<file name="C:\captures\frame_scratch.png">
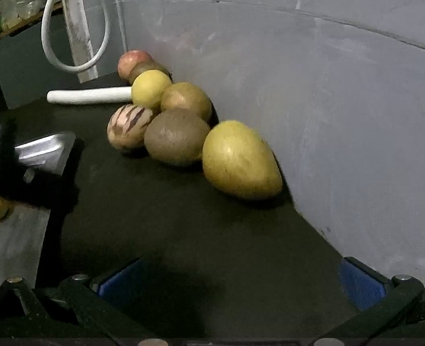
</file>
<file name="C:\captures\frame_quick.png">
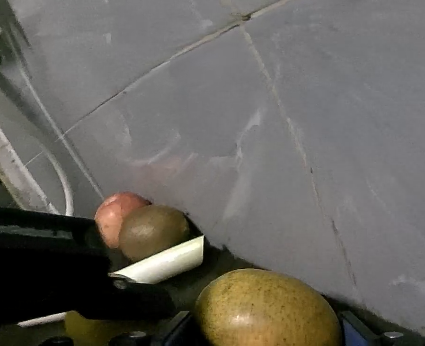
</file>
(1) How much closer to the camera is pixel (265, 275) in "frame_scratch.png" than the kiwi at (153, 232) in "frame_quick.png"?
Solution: 3.4 inches
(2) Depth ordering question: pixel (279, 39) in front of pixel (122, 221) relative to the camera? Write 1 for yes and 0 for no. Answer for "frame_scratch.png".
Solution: 1
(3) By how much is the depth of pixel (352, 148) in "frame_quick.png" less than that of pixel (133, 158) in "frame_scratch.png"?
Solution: 7.9 inches
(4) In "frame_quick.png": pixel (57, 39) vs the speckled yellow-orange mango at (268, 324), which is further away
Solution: pixel (57, 39)
